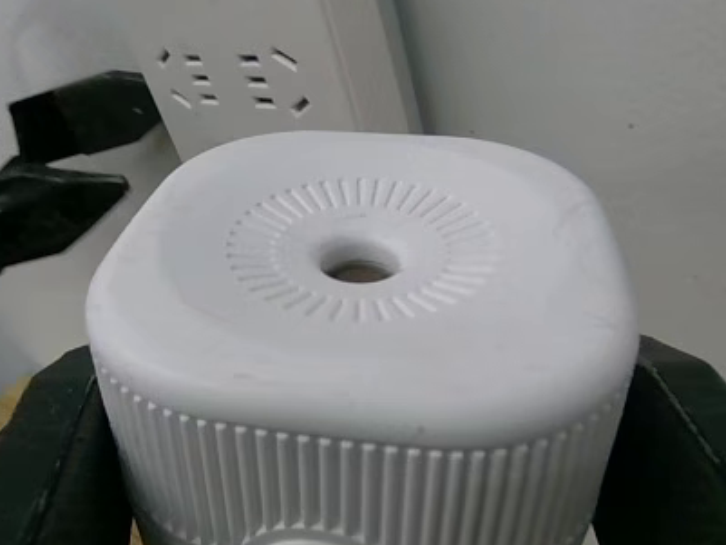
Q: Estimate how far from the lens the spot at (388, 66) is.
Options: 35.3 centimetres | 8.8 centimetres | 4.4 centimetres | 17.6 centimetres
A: 17.6 centimetres
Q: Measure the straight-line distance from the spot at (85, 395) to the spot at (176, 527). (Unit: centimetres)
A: 1.8 centimetres
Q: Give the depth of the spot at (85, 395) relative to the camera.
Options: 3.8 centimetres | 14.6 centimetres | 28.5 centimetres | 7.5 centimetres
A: 7.5 centimetres
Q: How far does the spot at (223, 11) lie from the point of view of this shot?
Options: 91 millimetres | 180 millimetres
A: 180 millimetres
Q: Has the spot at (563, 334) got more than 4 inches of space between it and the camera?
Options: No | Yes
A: No
